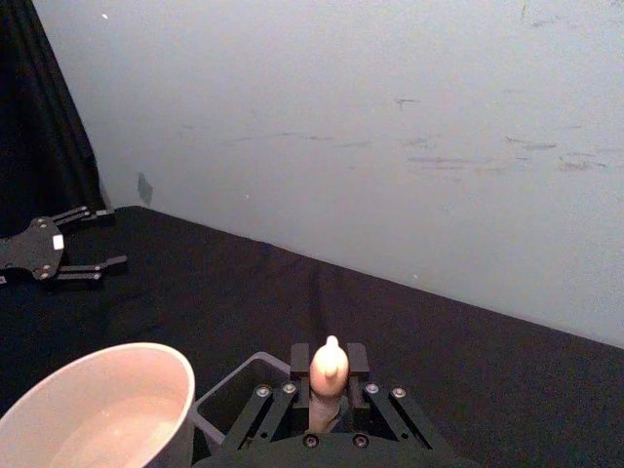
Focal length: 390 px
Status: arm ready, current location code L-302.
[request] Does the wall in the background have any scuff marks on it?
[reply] Yes, there are several dark scuff marks on the wall.
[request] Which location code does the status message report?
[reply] L-302
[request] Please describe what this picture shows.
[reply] A black gripper holds a pale, rounded object above a table covered in black cloth, with a pinkish bowl and a dark open container nearby and another gripper off to the left.
[request] Estimate depth: the spot at (190, 270). No need to be exact. Write numbers in words.
[reply] Fifty-seven centimetres
[request] Looking at this photo, is the spot at (155, 279) or the point at (229, 392) farther from where the picture was taken?
[reply] The spot at (155, 279)
[request] Assess if the spot at (245, 186) is at a larger distance from the camera than the spot at (373, 358).
[reply] Yes
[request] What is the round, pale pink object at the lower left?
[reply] A bowl
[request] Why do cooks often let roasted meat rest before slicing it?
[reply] Resting helps the meat hold on to its juices when it is cut.
[request] Measure how far the spot at (245, 186) and the point at (229, 392) are from each other. No need to be exact. Write numbers in words.
[reply] Forty-four centimetres
